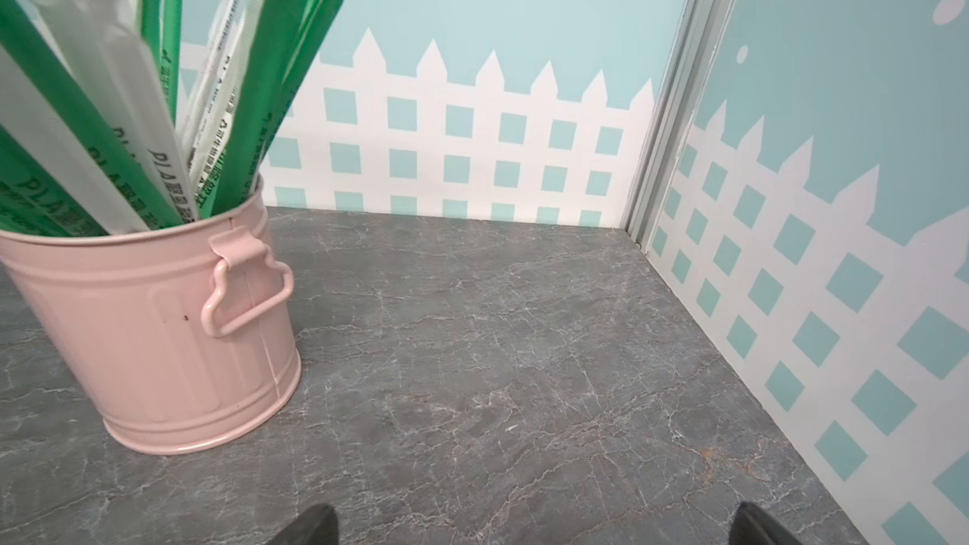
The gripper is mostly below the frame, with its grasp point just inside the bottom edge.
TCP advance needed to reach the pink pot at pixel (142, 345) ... 3 inches
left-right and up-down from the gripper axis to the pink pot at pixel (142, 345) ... Left by 6 inches / up by 0 inches
